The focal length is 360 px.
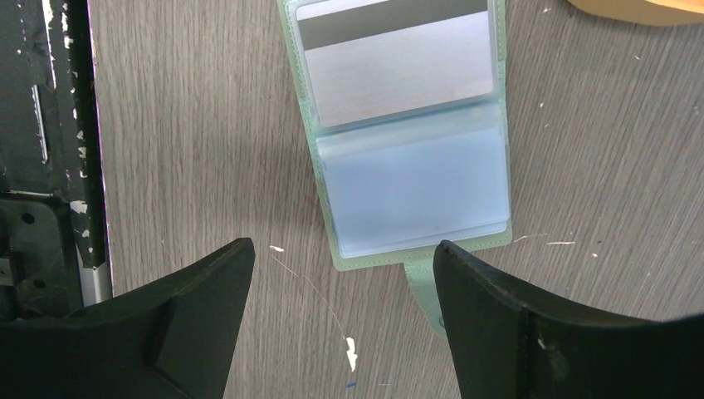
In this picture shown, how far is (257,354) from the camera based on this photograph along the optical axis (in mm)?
235

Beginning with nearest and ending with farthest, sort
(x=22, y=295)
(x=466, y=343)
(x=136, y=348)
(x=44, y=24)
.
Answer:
1. (x=136, y=348)
2. (x=466, y=343)
3. (x=44, y=24)
4. (x=22, y=295)

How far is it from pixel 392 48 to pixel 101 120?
0.489ft

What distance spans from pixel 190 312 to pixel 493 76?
0.162 metres

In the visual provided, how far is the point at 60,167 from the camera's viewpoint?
0.187 m

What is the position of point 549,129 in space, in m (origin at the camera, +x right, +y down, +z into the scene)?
(0.108, -0.040, 0.192)

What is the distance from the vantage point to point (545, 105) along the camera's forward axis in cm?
18.7

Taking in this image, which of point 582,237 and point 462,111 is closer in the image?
point 462,111

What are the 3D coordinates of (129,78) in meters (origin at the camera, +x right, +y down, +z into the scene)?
(-0.107, -0.061, 0.174)

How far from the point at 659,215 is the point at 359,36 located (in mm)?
205

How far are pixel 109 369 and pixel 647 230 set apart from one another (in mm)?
271

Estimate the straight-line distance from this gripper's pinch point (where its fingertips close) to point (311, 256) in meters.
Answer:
0.067

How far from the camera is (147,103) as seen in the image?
0.587 ft

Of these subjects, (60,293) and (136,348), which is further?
(60,293)

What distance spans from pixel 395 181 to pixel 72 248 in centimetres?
18.8

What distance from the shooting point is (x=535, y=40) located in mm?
176

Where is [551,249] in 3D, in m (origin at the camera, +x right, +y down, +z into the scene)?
(0.124, 0.028, 0.217)

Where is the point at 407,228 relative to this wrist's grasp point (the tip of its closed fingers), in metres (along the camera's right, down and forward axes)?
(0.035, -0.005, 0.047)

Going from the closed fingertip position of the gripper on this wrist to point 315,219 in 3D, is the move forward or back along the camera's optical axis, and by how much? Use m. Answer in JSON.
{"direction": "forward", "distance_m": 0.055}

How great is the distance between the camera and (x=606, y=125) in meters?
0.192

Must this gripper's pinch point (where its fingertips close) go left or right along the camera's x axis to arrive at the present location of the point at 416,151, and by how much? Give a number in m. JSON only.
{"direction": "right", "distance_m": 0.038}

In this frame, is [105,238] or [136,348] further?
[105,238]

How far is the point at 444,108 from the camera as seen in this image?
17.5cm

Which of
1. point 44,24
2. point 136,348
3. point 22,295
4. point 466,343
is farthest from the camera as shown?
point 22,295

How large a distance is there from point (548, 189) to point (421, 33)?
11.4 cm

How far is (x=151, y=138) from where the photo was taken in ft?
0.606

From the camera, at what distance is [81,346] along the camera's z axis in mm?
55
